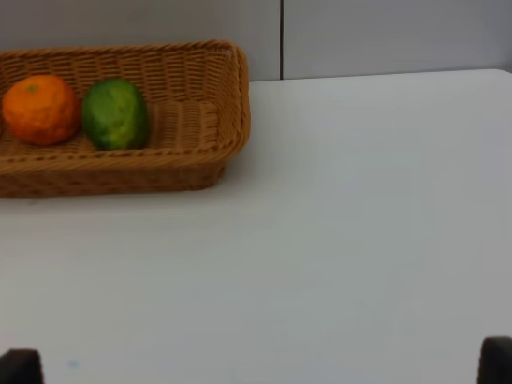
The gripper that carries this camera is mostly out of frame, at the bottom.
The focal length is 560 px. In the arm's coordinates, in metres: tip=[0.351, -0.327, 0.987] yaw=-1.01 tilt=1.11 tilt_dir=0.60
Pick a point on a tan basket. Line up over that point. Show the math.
Tan basket: pixel (103, 174)
Where the gripper would land: below the picture
Gap right in the picture ~ -0.141 m
Gap up in the picture ~ 0.308 m
Picture right, in the arm's axes = (cos(yaw), sin(yaw)) = (cos(-1.01), sin(-1.01)) = (0.532, -0.847)
Picture up, in the arm's axes = (-sin(yaw), cos(yaw)) = (0.847, 0.532)
Move = gap right * picture right + gap up * picture up = -0.141 * (0.532, -0.847) + 0.308 * (0.847, 0.532) = (0.186, 0.283) m
Goal = tip + move = (0.351, -0.327) + (0.186, 0.283) = (0.537, -0.044) m
Distance to move = sqrt(0.186**2 + 0.283**2) = 0.339 m
Lined up before the move (within 0.02 m)? 0.339 >= 0.02, so no
